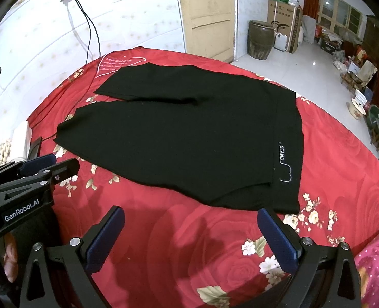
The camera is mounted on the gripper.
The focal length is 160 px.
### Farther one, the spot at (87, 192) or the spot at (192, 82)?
the spot at (192, 82)

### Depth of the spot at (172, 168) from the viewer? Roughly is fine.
approximately 26 cm

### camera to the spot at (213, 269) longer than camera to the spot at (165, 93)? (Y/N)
N

